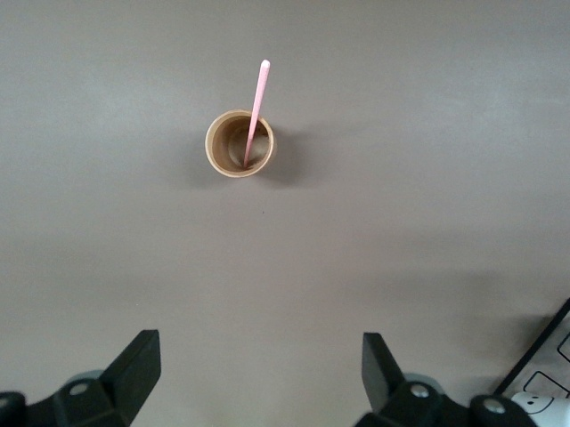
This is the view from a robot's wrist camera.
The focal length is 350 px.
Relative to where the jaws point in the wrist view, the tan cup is 11.9cm up.
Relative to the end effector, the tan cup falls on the left.
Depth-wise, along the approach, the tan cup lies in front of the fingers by 35.9cm.
